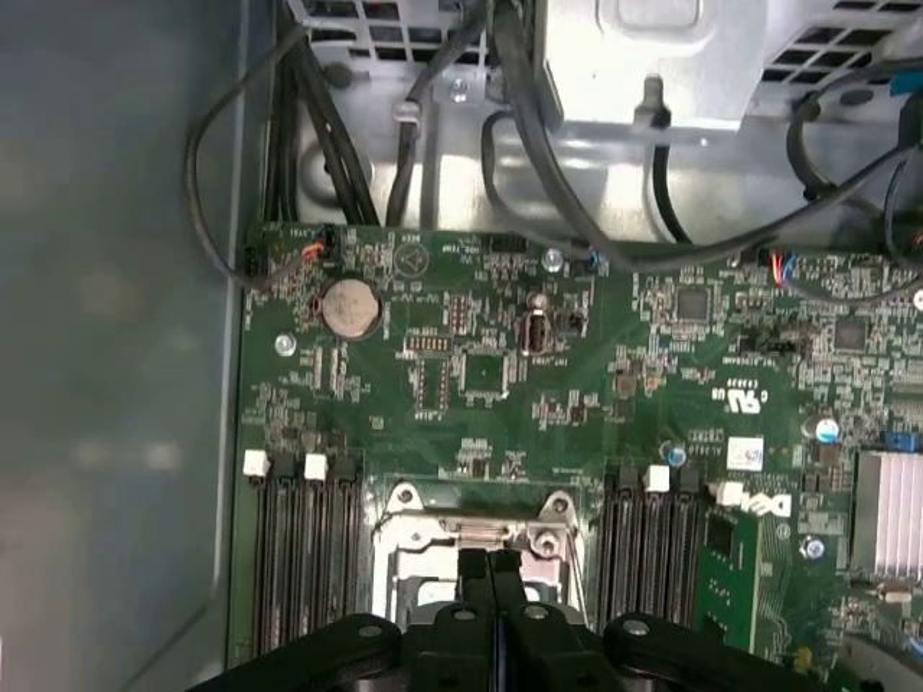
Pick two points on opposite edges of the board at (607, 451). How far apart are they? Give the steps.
Real size ~ 22.6 cm
Edges: (237, 442), (859, 458)
Size in the image = sqrt((859 - 237)**2 + (458 - 442)**2) = 622 px
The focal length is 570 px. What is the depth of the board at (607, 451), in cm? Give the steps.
Distance = focal length * real size / size in the image = 570 * 22.6 / 622 = 20.7 cm
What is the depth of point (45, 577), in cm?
11.6
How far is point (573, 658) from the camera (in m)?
0.091
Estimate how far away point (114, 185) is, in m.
0.130
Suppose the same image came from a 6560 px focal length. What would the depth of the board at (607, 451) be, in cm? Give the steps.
Distance = focal length * real size / size in the image = 6560 * 22.6 / 622 = 238.4 cm
